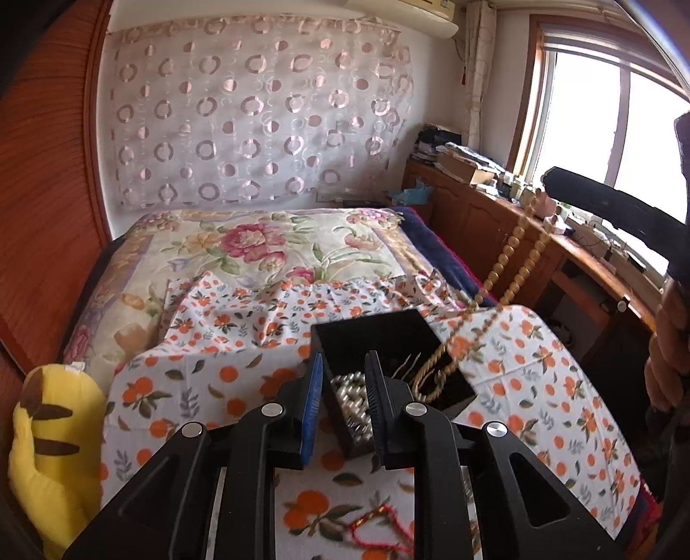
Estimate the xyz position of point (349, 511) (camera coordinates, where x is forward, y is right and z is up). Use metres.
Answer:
(0.170, 0.004, -0.185)

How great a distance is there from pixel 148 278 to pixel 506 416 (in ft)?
3.14

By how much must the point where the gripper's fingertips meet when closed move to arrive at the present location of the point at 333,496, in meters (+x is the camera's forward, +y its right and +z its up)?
(0.049, -0.010, -0.140)

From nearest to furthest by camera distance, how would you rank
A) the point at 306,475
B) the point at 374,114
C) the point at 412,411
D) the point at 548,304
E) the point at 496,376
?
the point at 412,411 < the point at 306,475 < the point at 496,376 < the point at 548,304 < the point at 374,114

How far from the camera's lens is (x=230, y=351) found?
0.931 ft

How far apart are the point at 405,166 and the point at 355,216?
112.3cm

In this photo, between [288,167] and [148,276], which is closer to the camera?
[148,276]

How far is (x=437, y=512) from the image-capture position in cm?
3.9

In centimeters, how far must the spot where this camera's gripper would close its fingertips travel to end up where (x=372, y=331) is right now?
16.2

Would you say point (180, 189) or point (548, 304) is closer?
point (548, 304)

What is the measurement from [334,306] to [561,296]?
1.45 metres

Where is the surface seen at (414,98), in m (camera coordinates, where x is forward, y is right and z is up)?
(1.664, 0.566, 1.580)

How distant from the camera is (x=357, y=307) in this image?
0.77 m

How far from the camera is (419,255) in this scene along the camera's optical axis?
1.11 metres

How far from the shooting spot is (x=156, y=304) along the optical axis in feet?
2.08

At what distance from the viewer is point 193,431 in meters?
0.06

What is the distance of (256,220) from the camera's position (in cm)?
114.6

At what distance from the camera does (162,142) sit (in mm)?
1290

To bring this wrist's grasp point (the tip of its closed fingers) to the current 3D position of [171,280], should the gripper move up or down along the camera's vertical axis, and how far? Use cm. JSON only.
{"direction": "up", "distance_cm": 7.6}

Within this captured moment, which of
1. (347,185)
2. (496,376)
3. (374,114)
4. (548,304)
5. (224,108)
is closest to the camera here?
(496,376)

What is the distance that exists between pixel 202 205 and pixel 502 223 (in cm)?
204.2

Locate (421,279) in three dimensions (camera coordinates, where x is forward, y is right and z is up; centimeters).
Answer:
(87.0, 26.1, 4.7)

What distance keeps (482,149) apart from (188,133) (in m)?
2.22

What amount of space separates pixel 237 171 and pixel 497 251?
181.7cm

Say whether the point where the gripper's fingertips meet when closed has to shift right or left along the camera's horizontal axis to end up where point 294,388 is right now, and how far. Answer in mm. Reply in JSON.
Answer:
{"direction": "left", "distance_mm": 18}

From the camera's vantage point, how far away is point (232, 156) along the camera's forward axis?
5.159ft

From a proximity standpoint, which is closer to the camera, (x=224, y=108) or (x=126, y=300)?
(x=126, y=300)
